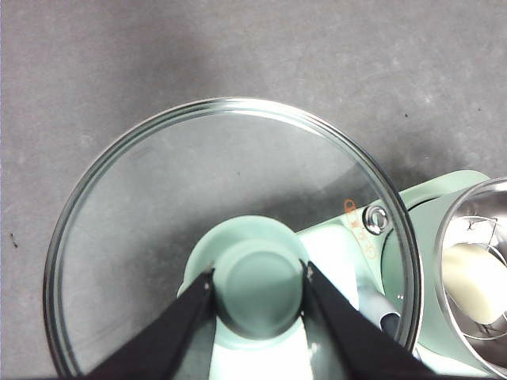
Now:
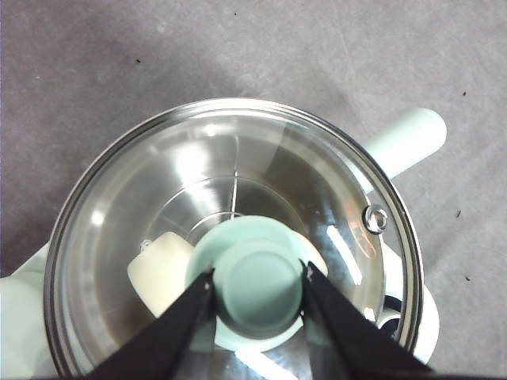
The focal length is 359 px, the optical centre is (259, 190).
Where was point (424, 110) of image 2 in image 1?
out of view
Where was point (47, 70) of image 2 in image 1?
[347, 98]
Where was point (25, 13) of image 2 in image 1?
[344, 55]
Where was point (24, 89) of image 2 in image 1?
[328, 104]
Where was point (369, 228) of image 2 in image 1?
moved
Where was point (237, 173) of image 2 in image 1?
out of view
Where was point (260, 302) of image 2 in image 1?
moved
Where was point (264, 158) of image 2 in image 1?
out of view
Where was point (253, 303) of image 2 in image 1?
moved
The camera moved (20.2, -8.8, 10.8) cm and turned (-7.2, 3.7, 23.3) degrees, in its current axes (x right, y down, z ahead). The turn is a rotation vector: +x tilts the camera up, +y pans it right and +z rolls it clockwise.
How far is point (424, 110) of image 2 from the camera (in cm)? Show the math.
Match in image 1: out of view, so can't triangulate
Estimated depth ≈ 23.5 cm
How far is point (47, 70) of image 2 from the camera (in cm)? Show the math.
Match in image 1: (347, 98)
Lens distortion: small
With the camera's turn undone = (347, 98) rotated by (7.2, -3.7, -23.3) degrees = (273, 26)
Shift in x = 273 - 47 = 226 px
Pixels from centre = 273 - 259 = 14 px
Depth = (focal length · move right - pixels from centre · move ahead) / shift = (359 · 20.2 - 14 · 10.8) / 226 = (7251.8 - 151.2) / 226 = 7100.6 / 226 = 31.4 cm
